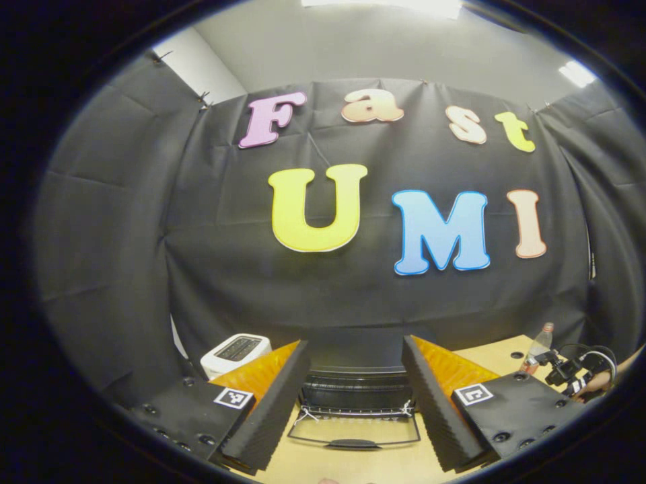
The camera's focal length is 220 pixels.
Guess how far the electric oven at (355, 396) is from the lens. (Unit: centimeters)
39.3
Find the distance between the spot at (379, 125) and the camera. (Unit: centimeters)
70.1
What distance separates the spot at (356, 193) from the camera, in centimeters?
68.5
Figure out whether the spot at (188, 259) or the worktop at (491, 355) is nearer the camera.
worktop at (491, 355)
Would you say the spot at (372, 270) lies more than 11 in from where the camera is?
Yes.
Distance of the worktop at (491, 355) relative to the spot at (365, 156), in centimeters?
95.5
